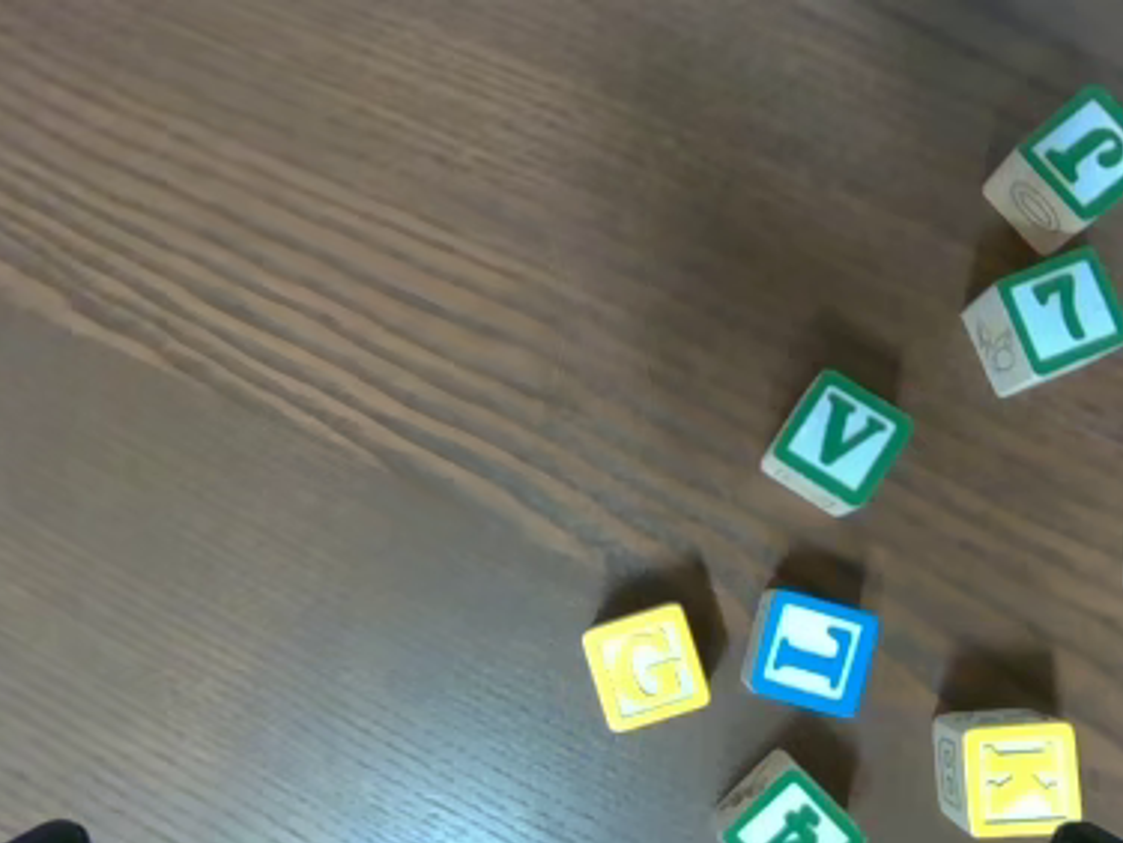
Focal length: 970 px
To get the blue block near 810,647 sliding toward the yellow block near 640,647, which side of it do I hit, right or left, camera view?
right
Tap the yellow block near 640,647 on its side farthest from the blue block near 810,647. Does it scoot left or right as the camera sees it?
right
